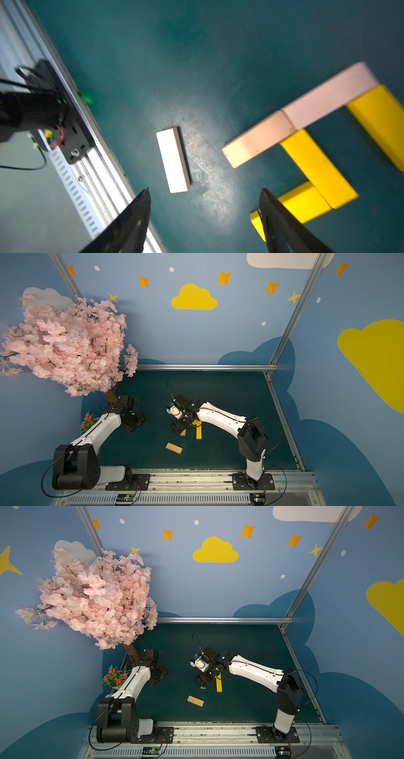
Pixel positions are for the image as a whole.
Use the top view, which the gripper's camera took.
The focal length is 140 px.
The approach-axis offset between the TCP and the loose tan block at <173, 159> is 0.109 m.
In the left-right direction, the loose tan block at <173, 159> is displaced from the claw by 0.044 m left.
